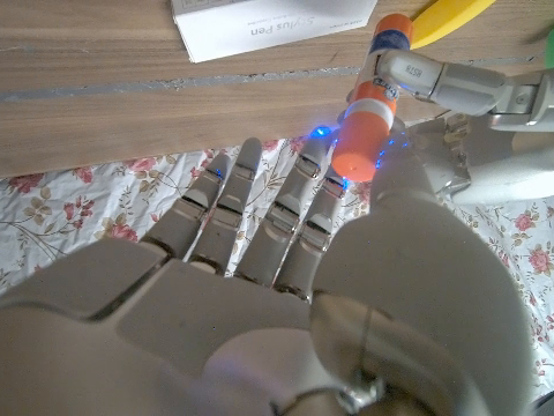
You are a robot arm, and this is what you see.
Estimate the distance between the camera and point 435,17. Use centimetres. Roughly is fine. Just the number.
30
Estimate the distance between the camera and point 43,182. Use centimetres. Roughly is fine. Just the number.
50
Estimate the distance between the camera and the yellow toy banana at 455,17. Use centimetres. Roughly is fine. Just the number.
29
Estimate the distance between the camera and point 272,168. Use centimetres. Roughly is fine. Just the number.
63
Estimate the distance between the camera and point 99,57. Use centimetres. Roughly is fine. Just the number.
26
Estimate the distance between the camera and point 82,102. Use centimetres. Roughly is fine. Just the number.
32
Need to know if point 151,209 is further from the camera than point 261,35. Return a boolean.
true
